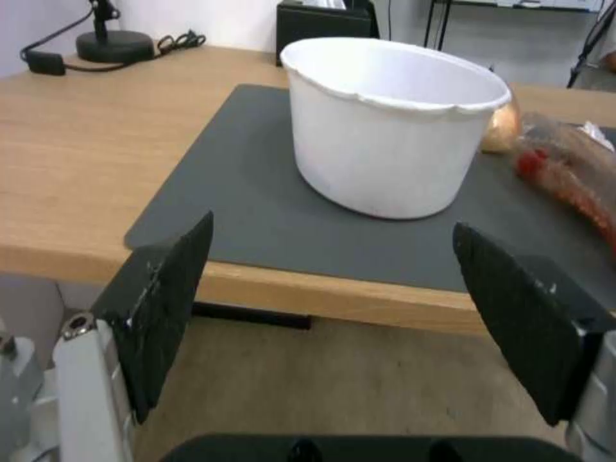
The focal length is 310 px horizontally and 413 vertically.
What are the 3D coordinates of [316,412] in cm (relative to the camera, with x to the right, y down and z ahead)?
(2.6, 44.8, 103.2)

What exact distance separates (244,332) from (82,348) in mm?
1207

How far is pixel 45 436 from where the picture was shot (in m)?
0.07

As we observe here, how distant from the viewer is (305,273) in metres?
0.26

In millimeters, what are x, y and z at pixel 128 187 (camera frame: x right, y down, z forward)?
(-188, -34, 324)

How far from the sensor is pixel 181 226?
284mm

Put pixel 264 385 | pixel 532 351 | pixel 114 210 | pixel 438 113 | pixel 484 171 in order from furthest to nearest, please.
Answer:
pixel 264 385, pixel 484 171, pixel 114 210, pixel 438 113, pixel 532 351

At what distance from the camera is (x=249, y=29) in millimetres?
781

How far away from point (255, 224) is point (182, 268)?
0.20 meters

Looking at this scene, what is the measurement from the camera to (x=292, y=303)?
10.57 inches

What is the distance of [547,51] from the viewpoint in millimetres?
2822

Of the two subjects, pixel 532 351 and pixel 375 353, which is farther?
pixel 375 353

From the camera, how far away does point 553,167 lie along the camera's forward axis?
0.36m

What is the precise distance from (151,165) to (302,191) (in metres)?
0.18

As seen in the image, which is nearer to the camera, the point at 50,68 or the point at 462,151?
the point at 462,151

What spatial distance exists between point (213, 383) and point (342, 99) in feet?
3.36

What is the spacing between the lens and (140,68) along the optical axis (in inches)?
23.91

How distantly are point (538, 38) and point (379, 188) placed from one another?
341.9 centimetres

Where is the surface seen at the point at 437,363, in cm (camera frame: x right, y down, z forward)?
(48.2, 37.3, 117.4)

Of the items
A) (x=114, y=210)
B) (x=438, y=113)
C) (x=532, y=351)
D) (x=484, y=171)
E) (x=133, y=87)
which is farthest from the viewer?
(x=133, y=87)

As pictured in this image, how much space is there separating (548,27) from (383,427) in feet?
10.25

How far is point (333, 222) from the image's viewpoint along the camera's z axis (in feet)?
1.00

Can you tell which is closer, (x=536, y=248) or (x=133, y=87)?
(x=536, y=248)
